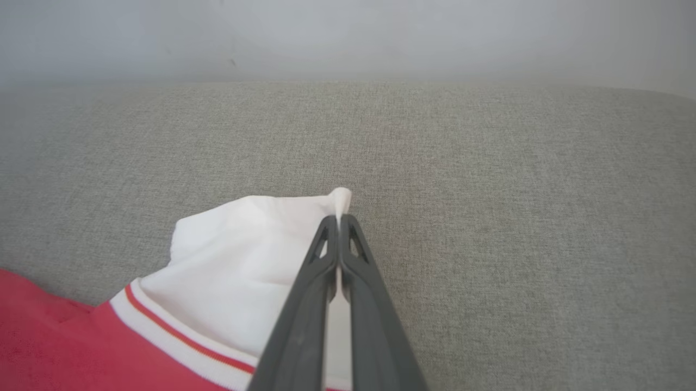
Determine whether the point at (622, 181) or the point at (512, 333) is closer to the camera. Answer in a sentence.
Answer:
The nearer to the camera, of the point at (622, 181) and the point at (512, 333), is the point at (512, 333).
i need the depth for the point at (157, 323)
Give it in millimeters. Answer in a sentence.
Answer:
The camera sees the point at (157, 323) at a depth of 145 millimetres.
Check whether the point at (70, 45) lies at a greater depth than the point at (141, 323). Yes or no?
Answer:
Yes.
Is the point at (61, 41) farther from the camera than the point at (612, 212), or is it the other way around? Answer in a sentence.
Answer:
Between the point at (61, 41) and the point at (612, 212), the object deeper in the scene is the point at (61, 41).
